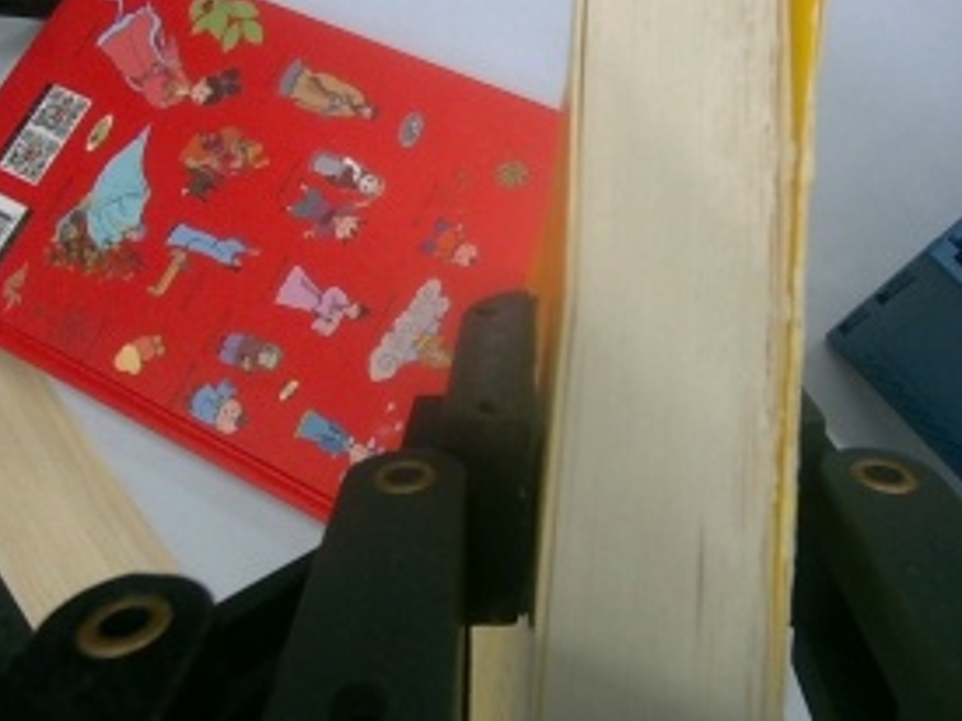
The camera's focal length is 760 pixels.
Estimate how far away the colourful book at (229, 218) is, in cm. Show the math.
Actual size: about 17.2 cm
Opposite edges: (127, 411), (333, 25)
Size in pixels = sqrt((333 - 127)^2 + (411 - 25)^2) = 438 px
Distance = focal length * actual size / size in pixels = 760 * 17.2 / 438 = 29.8 cm
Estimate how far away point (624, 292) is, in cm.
7.2
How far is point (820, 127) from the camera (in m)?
0.29
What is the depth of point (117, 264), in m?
0.29
